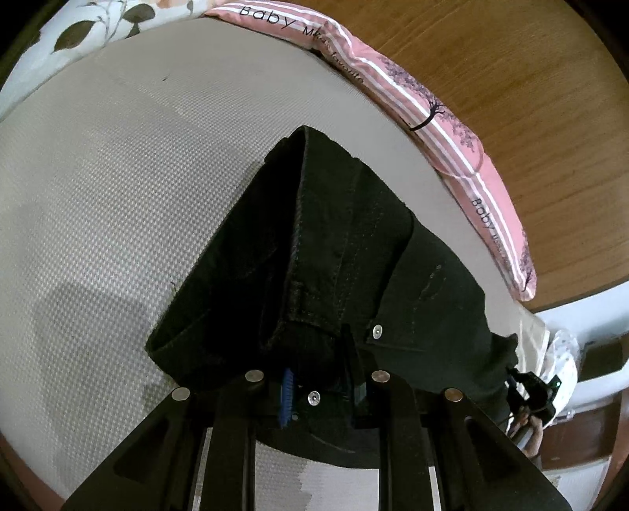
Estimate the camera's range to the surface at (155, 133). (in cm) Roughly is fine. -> Maybe 14cm.
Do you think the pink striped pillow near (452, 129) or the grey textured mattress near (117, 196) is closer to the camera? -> The closer one is the grey textured mattress.
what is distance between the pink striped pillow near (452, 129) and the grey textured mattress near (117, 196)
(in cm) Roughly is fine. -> They're about 49cm apart.
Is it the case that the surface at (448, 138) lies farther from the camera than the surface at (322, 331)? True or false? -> True.
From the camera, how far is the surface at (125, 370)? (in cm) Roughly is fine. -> 9cm.
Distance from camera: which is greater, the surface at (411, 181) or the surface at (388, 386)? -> The surface at (411, 181), it's more distant.
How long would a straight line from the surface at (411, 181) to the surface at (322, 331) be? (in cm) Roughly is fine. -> 31cm or so.
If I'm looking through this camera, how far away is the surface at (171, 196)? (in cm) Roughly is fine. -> Its depth is about 14cm.
